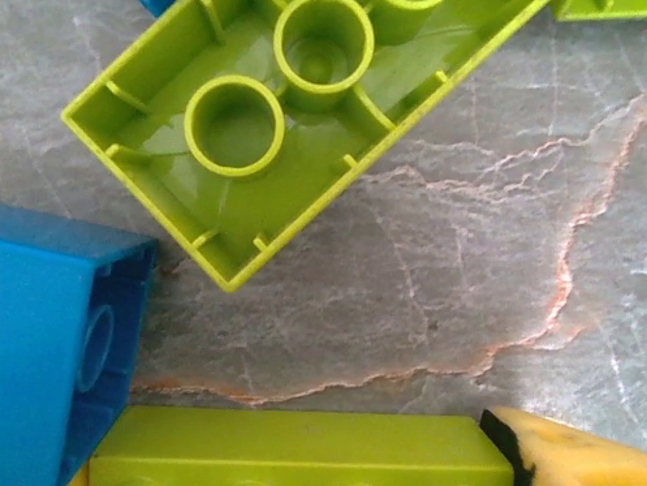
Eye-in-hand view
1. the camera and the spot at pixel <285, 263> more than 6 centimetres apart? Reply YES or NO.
YES.
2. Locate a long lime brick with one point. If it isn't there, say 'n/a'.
<298, 459>
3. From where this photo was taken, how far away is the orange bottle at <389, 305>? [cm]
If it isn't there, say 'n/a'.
n/a
